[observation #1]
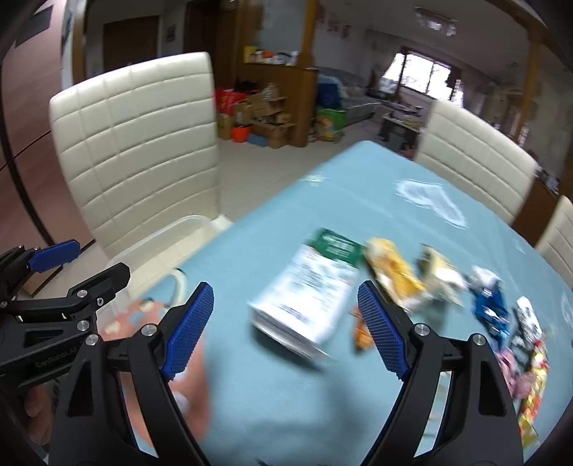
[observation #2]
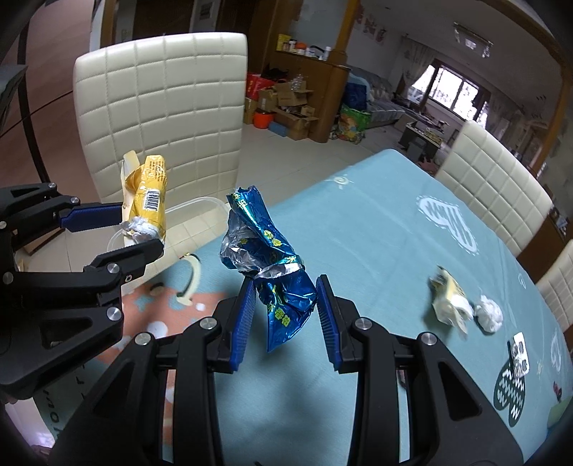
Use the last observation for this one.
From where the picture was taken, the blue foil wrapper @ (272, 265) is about 114 millimeters away.
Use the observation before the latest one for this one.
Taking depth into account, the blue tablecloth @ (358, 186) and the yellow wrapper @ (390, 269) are 177 millimeters apart.
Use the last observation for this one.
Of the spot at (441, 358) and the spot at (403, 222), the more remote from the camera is the spot at (403, 222).
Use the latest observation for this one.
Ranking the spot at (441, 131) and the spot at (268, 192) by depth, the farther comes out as the spot at (441, 131).
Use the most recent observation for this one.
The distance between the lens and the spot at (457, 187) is 495 millimeters.
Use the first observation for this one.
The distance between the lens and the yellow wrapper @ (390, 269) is 206 millimeters.
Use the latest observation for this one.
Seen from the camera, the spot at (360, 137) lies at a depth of 2439 millimeters.
